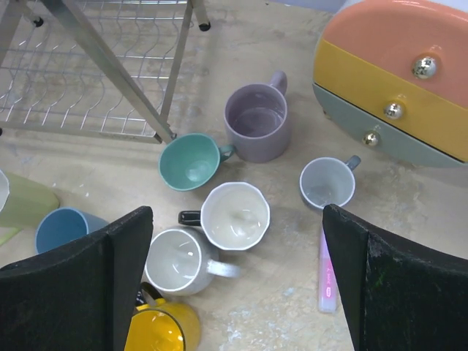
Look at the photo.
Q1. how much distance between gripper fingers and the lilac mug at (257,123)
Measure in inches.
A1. 13.9 in

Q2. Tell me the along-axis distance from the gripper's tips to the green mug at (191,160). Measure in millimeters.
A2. 242 mm

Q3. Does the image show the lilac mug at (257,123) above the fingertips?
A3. yes

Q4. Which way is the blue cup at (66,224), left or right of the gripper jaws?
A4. left

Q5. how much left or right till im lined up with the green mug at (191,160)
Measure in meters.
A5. 0.078 m left

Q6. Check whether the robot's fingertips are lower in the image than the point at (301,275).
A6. no

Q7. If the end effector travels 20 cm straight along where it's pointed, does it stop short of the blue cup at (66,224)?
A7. no

